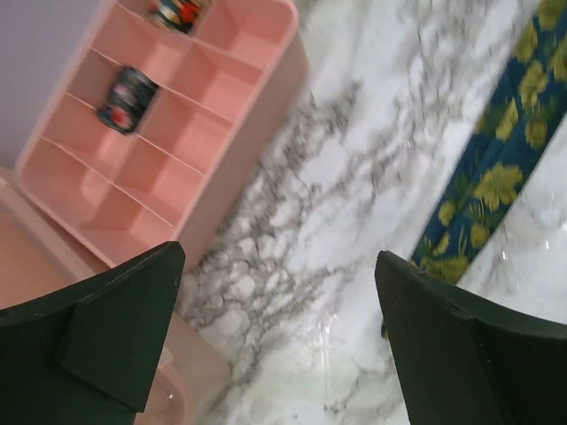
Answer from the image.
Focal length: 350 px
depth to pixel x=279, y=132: 0.397 m
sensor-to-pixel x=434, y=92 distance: 0.349 m
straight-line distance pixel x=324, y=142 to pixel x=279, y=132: 0.055 m
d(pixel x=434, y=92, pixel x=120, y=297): 0.351 m
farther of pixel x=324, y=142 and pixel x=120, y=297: Pixel x=324, y=142
